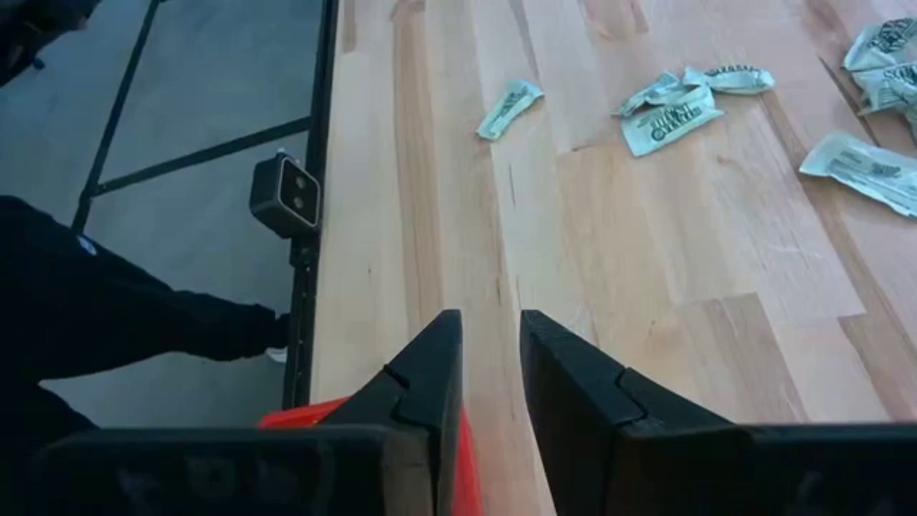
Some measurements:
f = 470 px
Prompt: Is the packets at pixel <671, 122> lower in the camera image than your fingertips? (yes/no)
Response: No.

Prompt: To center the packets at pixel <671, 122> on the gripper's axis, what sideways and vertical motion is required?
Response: Right by 0.131 m and up by 0.030 m.

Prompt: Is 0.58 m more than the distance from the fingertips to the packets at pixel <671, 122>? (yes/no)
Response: Yes.

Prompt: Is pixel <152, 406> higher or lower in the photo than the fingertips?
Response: Lower.

